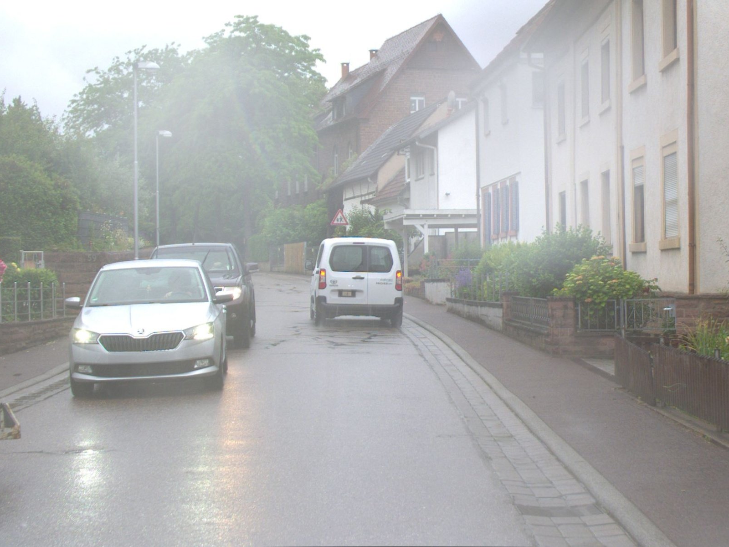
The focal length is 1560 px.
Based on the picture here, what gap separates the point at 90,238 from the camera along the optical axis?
121 ft

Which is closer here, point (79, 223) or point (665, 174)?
point (665, 174)

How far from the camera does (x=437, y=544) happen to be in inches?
325

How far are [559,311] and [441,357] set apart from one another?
6.09 ft

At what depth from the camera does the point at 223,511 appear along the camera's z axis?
9.20 meters

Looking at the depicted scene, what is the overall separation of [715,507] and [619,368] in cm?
1060

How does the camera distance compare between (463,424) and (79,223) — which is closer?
(463,424)

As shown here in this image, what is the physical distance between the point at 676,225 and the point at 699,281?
6.28 ft

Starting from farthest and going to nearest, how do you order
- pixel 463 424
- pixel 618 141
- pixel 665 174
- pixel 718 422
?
pixel 618 141 → pixel 665 174 → pixel 463 424 → pixel 718 422

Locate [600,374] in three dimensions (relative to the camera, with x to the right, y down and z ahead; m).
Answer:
(2.87, 1.21, 18.91)

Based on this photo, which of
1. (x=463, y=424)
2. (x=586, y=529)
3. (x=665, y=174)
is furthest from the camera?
(x=665, y=174)

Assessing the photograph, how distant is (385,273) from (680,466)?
20.1 m

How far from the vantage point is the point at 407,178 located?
245 ft

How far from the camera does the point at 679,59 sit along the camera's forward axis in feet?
76.3

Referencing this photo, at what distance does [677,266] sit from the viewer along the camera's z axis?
76.4ft

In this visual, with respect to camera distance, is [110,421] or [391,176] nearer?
[110,421]

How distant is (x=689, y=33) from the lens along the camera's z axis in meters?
23.3

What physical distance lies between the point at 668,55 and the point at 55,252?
15.9m

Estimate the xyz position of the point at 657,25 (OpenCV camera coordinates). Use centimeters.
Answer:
(478, -401, 2536)

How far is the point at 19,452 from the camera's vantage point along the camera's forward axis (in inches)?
472

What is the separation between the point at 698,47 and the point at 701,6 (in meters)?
0.57

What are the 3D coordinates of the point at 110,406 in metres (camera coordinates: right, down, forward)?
(-2.60, 1.35, 16.04)

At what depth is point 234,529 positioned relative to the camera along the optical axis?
8514mm
